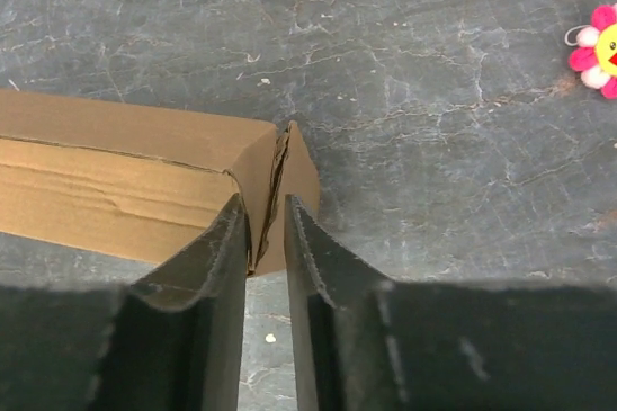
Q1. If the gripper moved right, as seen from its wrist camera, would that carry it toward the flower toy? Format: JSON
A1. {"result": "yes"}

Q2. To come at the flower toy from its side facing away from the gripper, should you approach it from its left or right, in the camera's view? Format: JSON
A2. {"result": "right"}

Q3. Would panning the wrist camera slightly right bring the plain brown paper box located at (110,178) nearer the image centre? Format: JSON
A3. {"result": "no"}

